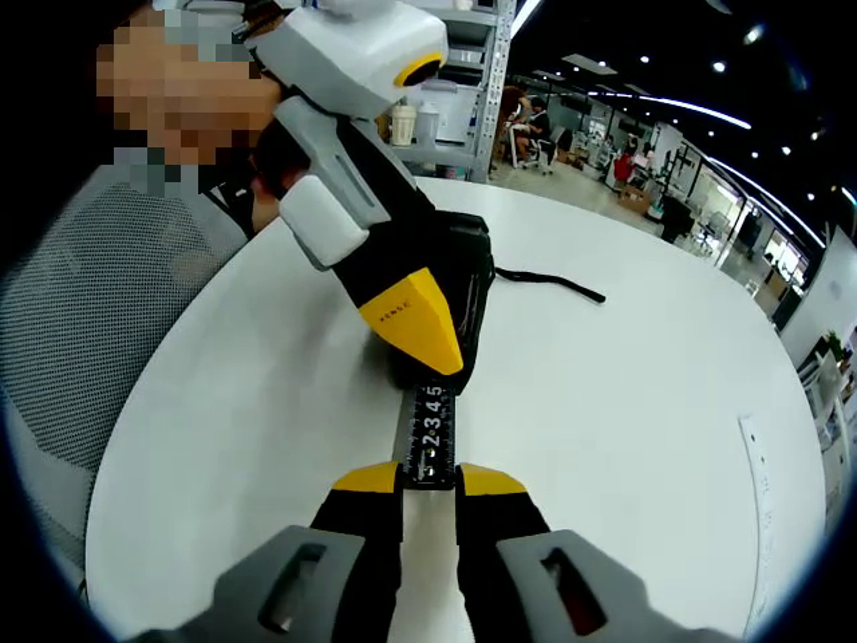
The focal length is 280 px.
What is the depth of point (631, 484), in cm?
12.2
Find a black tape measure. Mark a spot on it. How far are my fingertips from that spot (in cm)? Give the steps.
Where the fingertips would meet: at (442, 459), depth ~ 12.5 cm
Black tape measure: at (430, 461), depth ~ 11.4 cm
Forward = object depth - fingertip depth = 11.4 - 12.5 = -1.1 cm
Right of the fingertips ~ -0.5 cm
Down from the fingertips ~ -0.5 cm
Straight-line distance = sqrt(forward**2 + right**2 + down**2) = sqrt((-1.1)**2 + (-0.5)**2 + (-0.5)**2) = 1.3 cm
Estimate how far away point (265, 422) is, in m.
0.134
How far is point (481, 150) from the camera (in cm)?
77.2
